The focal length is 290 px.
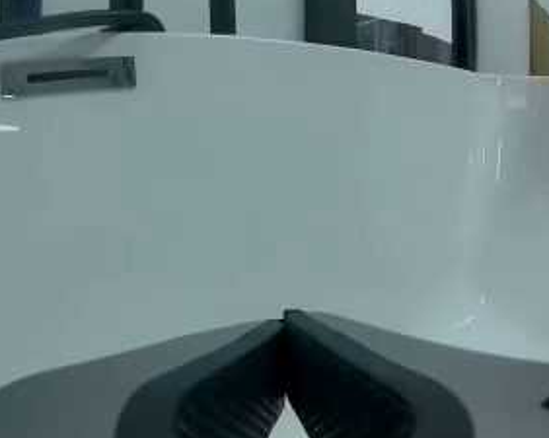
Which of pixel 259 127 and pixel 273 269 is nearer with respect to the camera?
pixel 259 127

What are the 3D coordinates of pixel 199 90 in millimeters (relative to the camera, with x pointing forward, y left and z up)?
(243, 68, 114)

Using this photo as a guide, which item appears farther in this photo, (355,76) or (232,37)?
(355,76)

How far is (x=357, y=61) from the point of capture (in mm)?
323

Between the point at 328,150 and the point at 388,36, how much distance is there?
91.1cm

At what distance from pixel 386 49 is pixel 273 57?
2.975ft

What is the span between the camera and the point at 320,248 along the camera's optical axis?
350 mm

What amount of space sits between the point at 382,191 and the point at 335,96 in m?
0.146

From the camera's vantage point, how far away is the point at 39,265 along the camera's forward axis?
8.22 inches

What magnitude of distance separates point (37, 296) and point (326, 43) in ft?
2.906

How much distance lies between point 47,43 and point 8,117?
0.067 meters

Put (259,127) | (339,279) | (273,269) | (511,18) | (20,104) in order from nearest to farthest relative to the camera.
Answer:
1. (20,104)
2. (259,127)
3. (273,269)
4. (339,279)
5. (511,18)

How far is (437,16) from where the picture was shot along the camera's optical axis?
0.985 m

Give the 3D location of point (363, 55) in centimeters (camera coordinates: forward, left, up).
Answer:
(32.6, -11.2, 20.5)

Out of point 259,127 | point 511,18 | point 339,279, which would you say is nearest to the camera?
point 259,127

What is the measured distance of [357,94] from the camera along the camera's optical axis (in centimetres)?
33.1

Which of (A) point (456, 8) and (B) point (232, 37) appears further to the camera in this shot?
(A) point (456, 8)

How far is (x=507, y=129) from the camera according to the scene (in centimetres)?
47.0

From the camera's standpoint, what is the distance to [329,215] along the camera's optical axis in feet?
1.135

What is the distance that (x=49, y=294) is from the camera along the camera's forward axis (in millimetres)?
217

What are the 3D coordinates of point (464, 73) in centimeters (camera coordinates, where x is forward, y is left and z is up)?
(43.9, -34.9, 25.9)

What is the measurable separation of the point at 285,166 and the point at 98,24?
21.7 centimetres

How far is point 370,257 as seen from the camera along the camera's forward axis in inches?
15.76
